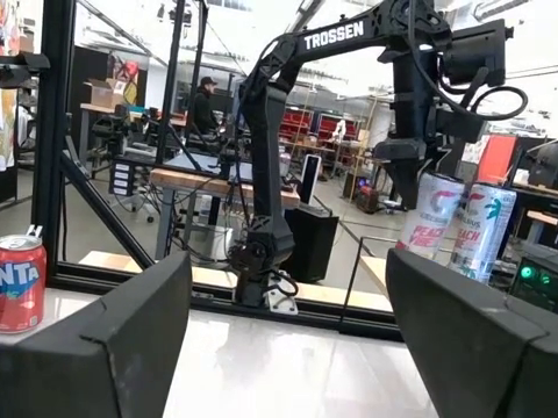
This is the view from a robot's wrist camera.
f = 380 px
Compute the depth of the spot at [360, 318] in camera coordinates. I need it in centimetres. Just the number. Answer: 69.5
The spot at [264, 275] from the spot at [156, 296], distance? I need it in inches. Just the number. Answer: 23.3
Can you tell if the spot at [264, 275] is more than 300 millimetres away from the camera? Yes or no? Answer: Yes
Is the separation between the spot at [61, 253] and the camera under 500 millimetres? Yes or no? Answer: No
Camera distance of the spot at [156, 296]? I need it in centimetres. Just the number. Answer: 7.6
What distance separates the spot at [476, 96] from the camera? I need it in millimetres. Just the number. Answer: 517
